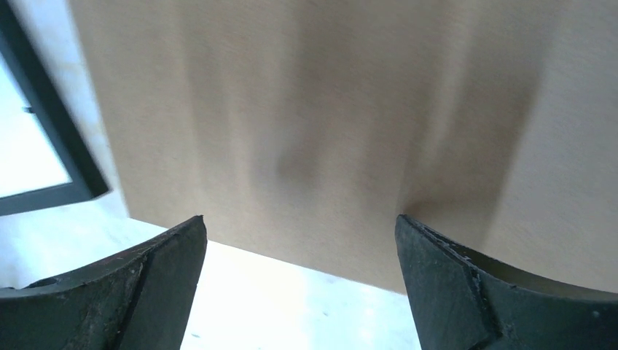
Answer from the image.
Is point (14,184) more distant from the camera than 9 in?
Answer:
Yes.
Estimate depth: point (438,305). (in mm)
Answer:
Approx. 101 mm.
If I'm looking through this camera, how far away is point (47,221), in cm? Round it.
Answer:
Approx. 30 cm.
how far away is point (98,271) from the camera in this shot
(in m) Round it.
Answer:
Approx. 0.08 m.
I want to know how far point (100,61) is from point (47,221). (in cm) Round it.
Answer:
Approx. 20 cm.
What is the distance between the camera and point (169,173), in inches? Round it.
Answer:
Approx. 8 in.
